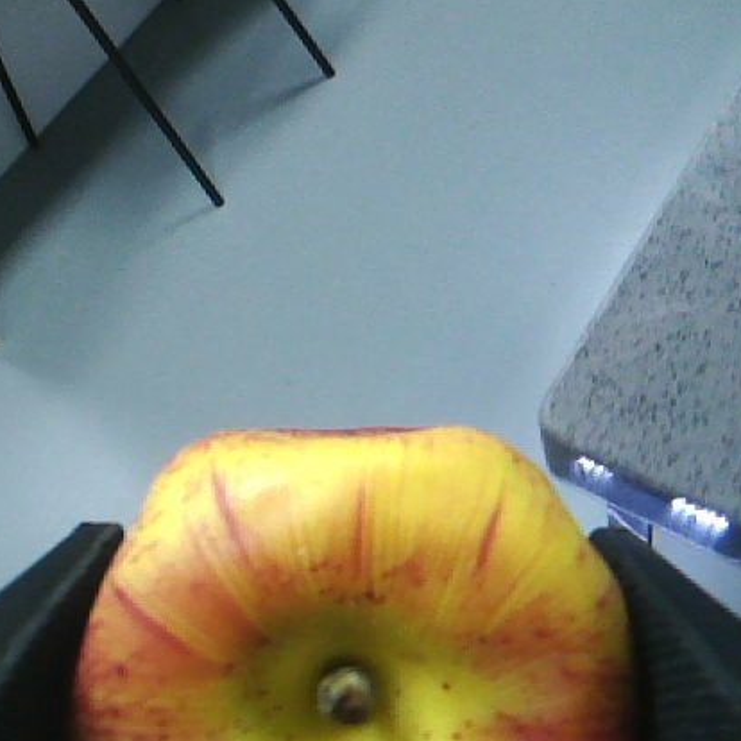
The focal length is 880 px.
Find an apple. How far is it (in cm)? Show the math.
Location: (364, 629)
Edge pixels: (88, 626), (627, 626)
Size in the image = 627 - 88 = 539 px
Actual size ≈ 5.9 cm
Distance from the camera = focal length · actual size / size in the image = 880 · 5.9 / 539 = 9.6 cm
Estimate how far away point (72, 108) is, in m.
1.896
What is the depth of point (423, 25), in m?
1.741
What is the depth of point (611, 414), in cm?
31.0
